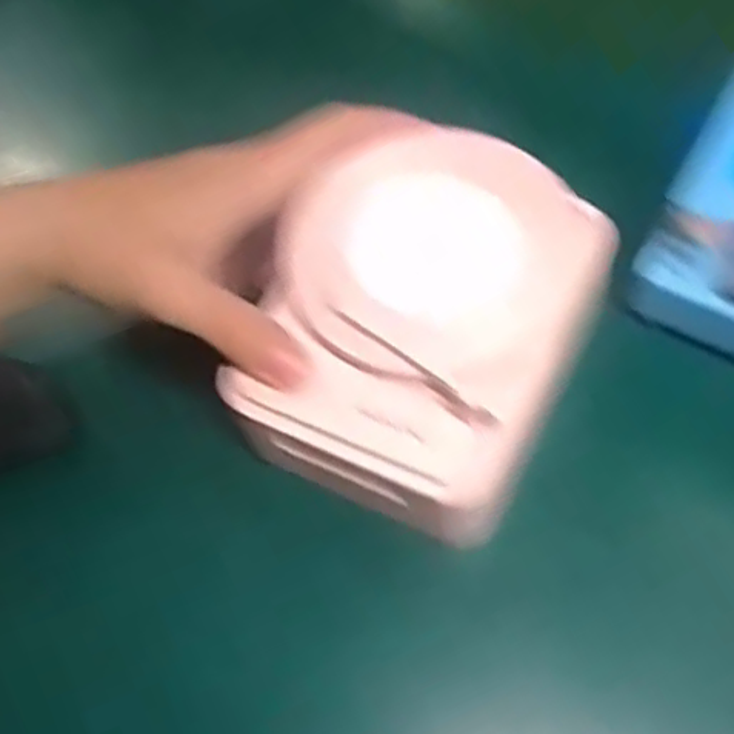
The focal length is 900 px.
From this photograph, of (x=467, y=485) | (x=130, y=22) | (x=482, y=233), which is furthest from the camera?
(x=130, y=22)

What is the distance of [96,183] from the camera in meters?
0.312

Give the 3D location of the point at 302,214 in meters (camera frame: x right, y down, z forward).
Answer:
(-0.023, -0.055, 0.328)

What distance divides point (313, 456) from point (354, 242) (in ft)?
0.256

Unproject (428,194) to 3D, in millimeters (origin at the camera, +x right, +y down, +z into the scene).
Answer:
(22, -62, 324)

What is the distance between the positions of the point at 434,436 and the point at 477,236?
2.90 inches

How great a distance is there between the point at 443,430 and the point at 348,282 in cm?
6.3

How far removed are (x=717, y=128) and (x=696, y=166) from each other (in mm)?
20

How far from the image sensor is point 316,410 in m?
0.293

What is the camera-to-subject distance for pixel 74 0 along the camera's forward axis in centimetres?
50.9

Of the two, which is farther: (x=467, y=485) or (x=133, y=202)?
(x=133, y=202)

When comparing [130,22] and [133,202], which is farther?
[130,22]

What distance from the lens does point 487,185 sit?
32.3 centimetres

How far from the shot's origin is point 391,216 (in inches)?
12.69

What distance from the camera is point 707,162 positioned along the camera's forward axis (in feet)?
1.050

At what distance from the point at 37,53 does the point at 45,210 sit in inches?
11.01

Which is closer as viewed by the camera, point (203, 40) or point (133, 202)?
point (133, 202)

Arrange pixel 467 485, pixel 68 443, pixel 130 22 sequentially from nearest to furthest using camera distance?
pixel 467 485, pixel 68 443, pixel 130 22

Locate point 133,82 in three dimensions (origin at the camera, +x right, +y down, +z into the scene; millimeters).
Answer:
(-147, -179, 576)

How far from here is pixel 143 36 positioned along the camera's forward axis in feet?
1.789

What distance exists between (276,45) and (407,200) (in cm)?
28.6

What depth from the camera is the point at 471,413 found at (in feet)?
0.942

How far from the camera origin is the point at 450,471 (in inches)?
11.09
